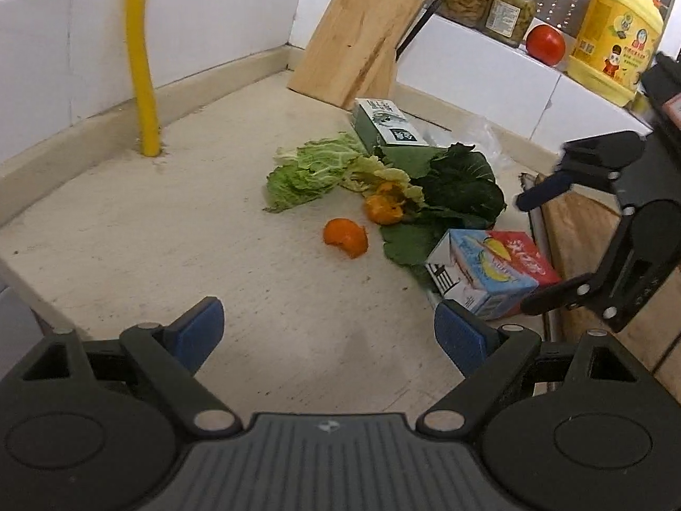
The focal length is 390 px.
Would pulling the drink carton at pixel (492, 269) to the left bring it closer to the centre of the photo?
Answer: yes
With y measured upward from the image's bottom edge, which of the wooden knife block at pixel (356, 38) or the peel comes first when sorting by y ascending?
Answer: the peel
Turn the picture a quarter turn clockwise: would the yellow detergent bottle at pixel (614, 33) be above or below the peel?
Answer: below
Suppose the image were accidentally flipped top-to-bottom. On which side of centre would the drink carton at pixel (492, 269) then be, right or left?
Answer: right
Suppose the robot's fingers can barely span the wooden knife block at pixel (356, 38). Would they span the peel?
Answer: yes
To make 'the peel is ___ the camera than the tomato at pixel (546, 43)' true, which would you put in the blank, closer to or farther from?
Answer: closer to
